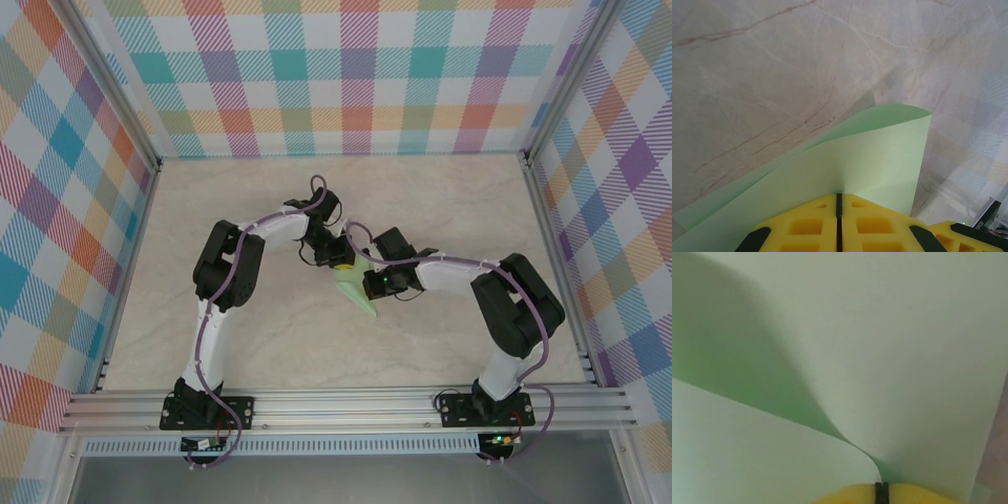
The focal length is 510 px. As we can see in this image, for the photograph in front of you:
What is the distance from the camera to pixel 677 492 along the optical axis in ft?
0.390

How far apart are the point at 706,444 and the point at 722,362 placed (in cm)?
1.8

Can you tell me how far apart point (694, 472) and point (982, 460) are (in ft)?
0.202

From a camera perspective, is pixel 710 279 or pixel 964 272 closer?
pixel 964 272

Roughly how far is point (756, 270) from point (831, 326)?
0.019 metres

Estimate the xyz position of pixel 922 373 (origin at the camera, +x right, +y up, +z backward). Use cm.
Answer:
(1.5, 0.1, -9.2)

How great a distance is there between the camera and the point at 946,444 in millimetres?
93

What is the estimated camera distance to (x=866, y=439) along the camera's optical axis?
3.90 inches

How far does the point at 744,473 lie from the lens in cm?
11.1

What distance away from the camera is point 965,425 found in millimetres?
91

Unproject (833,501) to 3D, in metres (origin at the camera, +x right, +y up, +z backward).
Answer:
(-0.001, -0.020, -0.085)

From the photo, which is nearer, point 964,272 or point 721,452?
point 964,272

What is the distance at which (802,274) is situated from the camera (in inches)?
3.83

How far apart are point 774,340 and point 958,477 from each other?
0.044m

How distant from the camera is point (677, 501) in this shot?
0.392ft

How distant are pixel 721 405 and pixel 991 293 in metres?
0.060

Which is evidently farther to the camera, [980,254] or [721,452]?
[721,452]

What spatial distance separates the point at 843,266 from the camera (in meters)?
0.094

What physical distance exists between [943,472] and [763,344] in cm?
4.3

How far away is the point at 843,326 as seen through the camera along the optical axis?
0.096 meters

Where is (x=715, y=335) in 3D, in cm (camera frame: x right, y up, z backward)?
(-2.6, 0.9, -10.8)
